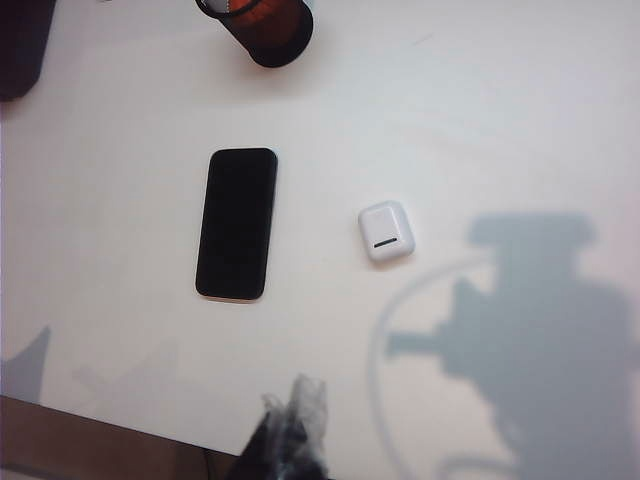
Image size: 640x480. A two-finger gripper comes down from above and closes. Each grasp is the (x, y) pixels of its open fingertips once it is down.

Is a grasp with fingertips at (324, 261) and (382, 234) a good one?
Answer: No

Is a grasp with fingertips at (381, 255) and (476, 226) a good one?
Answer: No

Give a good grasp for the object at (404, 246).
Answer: [[356, 244], [420, 221]]

